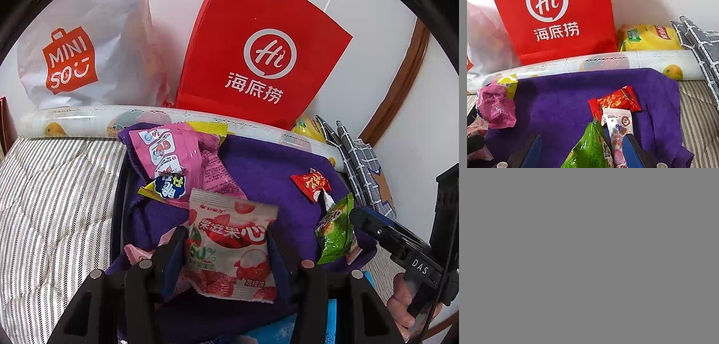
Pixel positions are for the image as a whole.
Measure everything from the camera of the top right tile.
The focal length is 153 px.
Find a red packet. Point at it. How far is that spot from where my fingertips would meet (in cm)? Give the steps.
Where the fingertips would meet: at (583, 139), depth ≈ 12.9 cm
Red packet: at (614, 100), depth ≈ 19.5 cm
Ahead = object depth − fingertip depth = 19.5 − 12.9 = 6.6 cm
Right of the fingertips ≈ 4.0 cm
Down from the fingertips ≈ -3.2 cm
Total distance = √(ahead² + right² + down²) = √(6.6² + 4.0² + (-3.2)²) = 8.4 cm
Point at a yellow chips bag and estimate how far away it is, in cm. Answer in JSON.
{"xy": [649, 37], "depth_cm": 27.5}
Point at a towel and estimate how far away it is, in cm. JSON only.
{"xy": [554, 101], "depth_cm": 25.2}
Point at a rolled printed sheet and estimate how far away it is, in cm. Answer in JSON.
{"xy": [604, 64], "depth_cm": 24.2}
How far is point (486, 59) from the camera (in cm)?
31.0
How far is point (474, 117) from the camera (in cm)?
23.9
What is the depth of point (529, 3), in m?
0.233
